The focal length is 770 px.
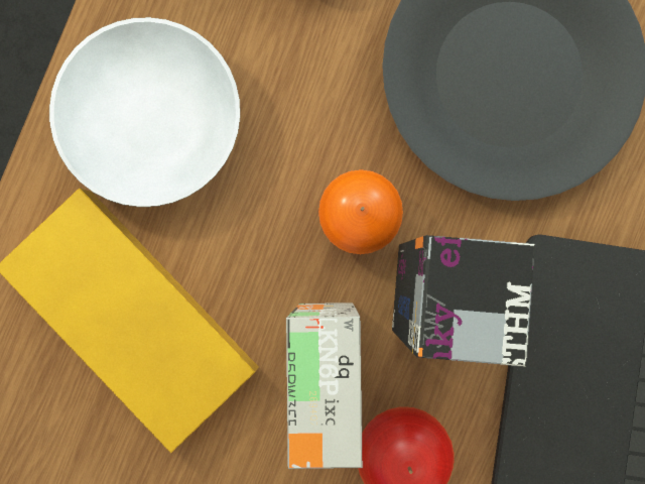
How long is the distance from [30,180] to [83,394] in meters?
0.174

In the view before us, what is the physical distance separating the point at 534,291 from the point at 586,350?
2.38 inches

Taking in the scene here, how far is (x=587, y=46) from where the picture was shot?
0.610 metres

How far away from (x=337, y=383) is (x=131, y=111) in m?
0.301

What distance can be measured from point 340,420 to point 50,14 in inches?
55.05

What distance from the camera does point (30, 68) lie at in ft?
5.196

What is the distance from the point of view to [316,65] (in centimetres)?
61.9

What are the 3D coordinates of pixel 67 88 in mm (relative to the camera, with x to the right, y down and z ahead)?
(-193, -116, 588)

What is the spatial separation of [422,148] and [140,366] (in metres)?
0.271

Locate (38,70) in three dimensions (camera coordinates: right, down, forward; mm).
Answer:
(-577, -350, 1583)

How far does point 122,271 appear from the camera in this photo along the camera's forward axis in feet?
1.919

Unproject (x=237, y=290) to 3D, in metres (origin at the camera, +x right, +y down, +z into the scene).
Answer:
(-0.068, 0.039, 0.614)

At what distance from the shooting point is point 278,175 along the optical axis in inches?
24.27

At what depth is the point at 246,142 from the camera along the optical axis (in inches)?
24.32

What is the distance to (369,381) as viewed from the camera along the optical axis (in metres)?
0.610

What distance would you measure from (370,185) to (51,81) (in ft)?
0.894

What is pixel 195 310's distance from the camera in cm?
58.3

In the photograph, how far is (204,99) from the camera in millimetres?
612
